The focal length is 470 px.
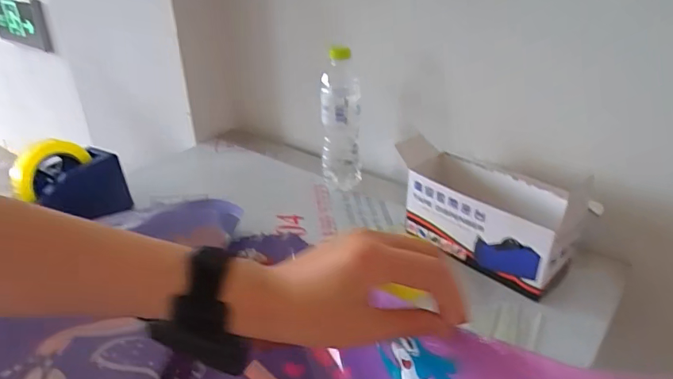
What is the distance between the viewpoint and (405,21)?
618 mm

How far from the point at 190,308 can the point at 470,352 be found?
17.3cm

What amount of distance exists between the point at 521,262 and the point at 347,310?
0.351 meters

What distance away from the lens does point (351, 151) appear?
0.797 m

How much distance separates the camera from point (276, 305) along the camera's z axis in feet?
0.919

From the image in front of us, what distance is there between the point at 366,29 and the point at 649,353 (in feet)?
3.373

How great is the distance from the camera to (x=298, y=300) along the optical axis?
27.9 cm

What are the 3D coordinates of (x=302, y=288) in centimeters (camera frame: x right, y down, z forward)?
(-2.0, 5.9, 27.8)

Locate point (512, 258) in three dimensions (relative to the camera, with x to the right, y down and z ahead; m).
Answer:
(0.210, 0.083, 0.566)

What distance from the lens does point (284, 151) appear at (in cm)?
98.6

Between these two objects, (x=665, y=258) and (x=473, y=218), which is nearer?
(x=473, y=218)

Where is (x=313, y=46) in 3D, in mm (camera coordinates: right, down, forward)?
(-34, -213, 726)

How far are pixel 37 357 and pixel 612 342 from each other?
46.48 inches

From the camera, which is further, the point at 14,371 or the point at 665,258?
the point at 665,258

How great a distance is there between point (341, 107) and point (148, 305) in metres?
0.489

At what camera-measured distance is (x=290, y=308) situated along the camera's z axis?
280mm

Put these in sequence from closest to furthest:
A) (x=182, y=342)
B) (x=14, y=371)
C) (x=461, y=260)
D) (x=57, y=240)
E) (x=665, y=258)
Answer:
(x=57, y=240) < (x=182, y=342) < (x=14, y=371) < (x=461, y=260) < (x=665, y=258)

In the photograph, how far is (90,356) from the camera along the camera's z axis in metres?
0.421

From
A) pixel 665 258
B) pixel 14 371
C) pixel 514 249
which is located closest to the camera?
pixel 14 371

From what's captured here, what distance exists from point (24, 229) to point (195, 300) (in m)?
0.103

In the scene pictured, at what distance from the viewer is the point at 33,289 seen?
26.7cm

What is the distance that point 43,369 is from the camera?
406 mm

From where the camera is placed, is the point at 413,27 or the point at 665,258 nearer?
the point at 413,27
